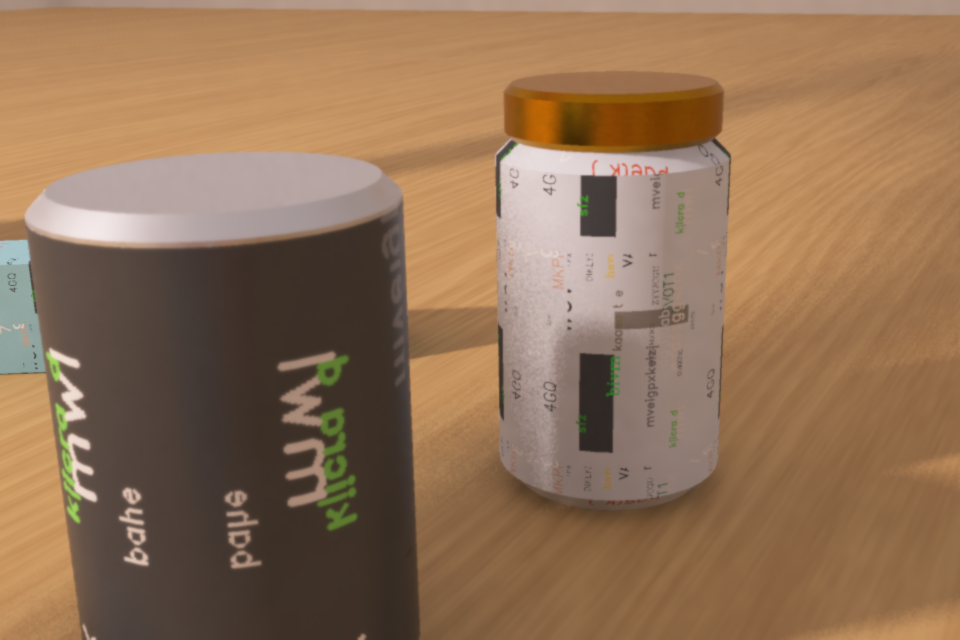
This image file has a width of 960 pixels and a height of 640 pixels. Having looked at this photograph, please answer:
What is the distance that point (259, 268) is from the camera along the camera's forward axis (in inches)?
8.23

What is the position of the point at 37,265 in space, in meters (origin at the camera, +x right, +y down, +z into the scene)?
(-0.083, -0.010, 0.222)

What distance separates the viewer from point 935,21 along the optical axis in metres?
2.23

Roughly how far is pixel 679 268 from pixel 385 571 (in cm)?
12.0

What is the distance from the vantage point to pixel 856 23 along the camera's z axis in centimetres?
222.3

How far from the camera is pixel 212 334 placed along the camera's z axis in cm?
21.0

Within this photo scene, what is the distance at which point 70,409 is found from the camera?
0.739ft

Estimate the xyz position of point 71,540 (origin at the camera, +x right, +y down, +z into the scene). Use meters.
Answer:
(-0.083, 0.045, 0.242)

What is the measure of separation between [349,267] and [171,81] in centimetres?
133.4

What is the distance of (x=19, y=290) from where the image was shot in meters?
0.45

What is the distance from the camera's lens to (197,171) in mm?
248

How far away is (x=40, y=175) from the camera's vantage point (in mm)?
867

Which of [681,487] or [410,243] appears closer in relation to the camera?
[681,487]

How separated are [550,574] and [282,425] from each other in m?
0.11

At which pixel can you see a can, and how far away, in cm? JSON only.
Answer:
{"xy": [231, 396], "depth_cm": 21.4}

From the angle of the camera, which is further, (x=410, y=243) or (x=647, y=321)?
(x=410, y=243)

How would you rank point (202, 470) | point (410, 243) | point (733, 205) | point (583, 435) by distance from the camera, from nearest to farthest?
point (202, 470) → point (583, 435) → point (410, 243) → point (733, 205)

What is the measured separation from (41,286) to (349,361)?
0.06m
